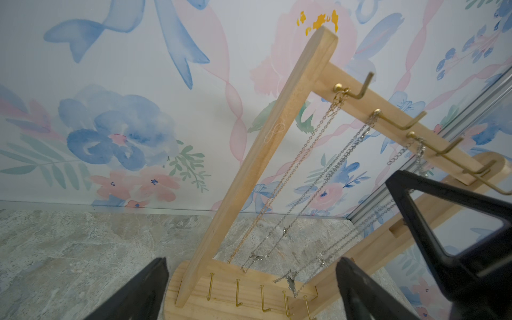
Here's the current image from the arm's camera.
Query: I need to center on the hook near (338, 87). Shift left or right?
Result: right
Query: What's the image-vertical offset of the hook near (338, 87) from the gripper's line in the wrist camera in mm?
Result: up by 75
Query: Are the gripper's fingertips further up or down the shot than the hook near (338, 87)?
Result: down
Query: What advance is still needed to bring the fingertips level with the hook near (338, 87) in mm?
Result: 77
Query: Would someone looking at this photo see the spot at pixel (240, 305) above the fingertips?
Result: no
